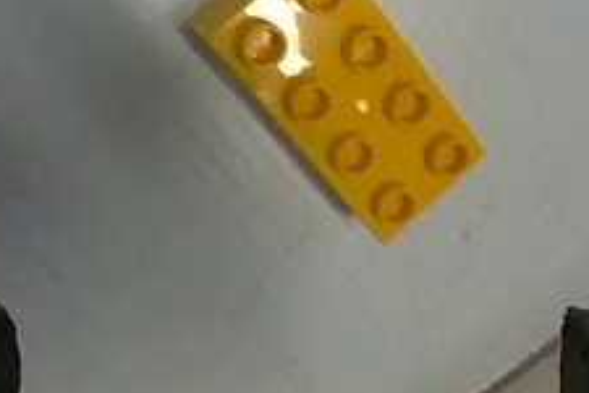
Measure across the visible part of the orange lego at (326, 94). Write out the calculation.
True size ≈ 3.2 cm
Endpoints: (282, 134), (397, 34)
Size in the image = sqrt((397 - 282)^2 + (134 - 34)^2) = 152 px
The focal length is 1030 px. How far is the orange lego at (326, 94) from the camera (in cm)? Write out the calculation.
Depth = focal length * true size / size in the image = 1030 * 3.2 / 152 = 21.7 cm
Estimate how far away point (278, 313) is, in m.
0.252
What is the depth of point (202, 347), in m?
0.248
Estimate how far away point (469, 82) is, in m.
0.248
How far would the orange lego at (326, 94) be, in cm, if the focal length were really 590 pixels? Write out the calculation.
Depth = focal length * true size / size in the image = 590 * 3.2 / 152 = 12.4 cm
